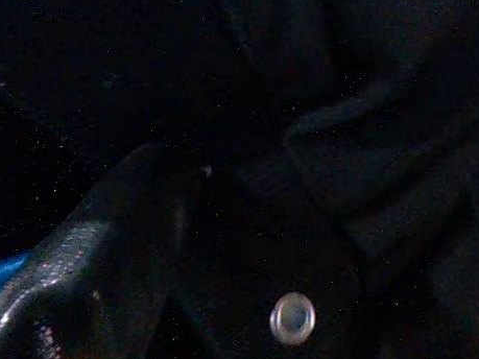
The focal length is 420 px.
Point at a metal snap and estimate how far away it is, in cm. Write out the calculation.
Location: (291, 315)
Opposite edges: (292, 292), (292, 345)
Span in the image = 345 - 292 = 53 px
True span ≈ 1.2 cm
Distance from the camera = focal length × true span / span in the image = 420 × 1.2 / 53 = 9.5 cm
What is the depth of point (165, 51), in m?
0.084
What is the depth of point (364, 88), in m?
0.095
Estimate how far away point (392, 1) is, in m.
0.089
